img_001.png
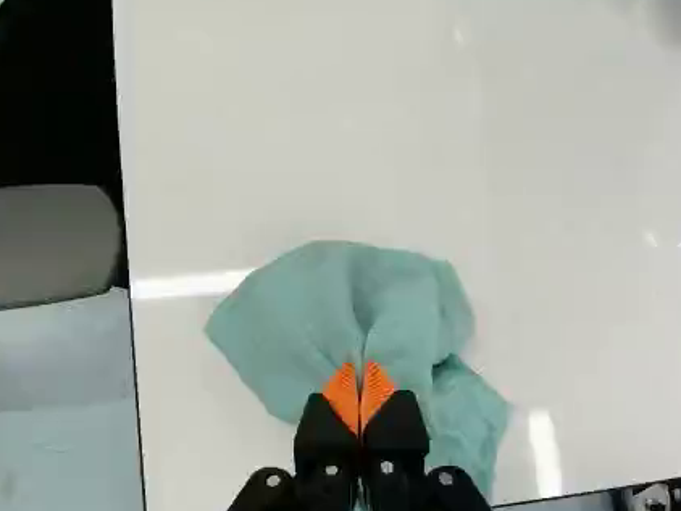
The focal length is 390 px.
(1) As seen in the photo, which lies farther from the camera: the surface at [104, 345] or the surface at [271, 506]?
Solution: the surface at [104, 345]
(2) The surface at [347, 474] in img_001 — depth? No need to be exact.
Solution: 12 centimeters from the camera.
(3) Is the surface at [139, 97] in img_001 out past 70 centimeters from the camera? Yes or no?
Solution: No.
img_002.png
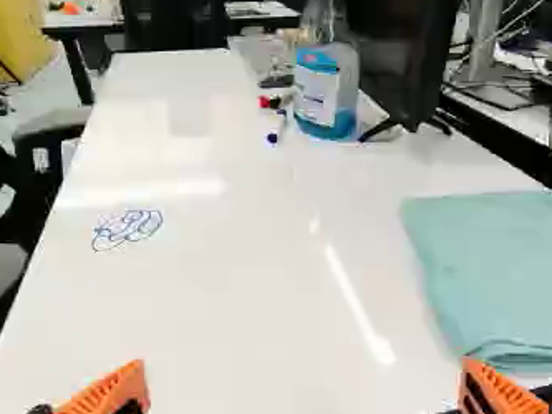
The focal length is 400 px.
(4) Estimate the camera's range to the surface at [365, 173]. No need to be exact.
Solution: About 55 centimeters from the camera.
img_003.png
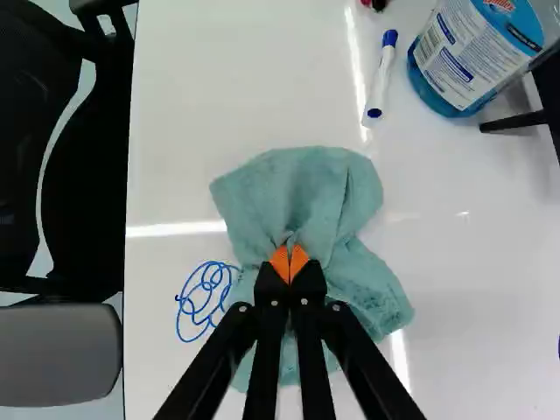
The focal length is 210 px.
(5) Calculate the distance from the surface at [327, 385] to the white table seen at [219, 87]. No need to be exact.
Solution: It's about 30 centimeters.
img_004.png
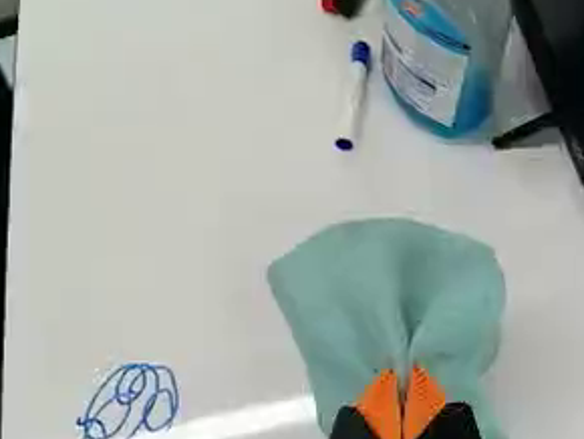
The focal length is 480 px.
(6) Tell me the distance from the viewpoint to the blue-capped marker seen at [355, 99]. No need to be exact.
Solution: I'd estimate 46 centimeters.
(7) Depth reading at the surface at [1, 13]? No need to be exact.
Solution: Close to 68 centimeters.
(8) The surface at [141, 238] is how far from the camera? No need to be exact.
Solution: That's 44 centimeters.
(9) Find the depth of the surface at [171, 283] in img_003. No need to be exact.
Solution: Its depth is about 22 centimeters.
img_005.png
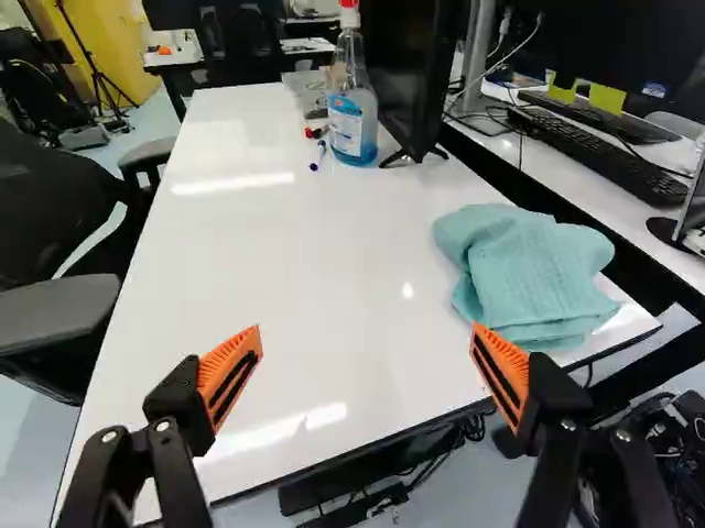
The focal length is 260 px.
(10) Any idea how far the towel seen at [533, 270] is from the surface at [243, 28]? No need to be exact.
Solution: Best guess: 143 centimeters.
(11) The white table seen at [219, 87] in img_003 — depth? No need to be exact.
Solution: That's 26 centimeters.
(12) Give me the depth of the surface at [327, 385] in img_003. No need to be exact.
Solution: Approximately 9 centimeters.
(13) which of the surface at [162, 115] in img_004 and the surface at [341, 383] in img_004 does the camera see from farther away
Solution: The surface at [162, 115] in img_004 is the more distant one.
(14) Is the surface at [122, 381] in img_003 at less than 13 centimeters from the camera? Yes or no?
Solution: No.
